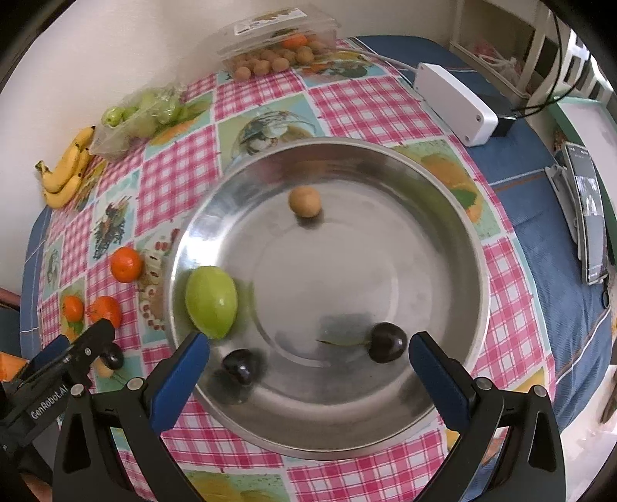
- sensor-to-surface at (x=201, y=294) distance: 15cm
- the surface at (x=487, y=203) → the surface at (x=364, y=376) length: 18cm
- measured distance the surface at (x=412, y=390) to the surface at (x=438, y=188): 14cm
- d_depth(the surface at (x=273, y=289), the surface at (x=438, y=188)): 3cm
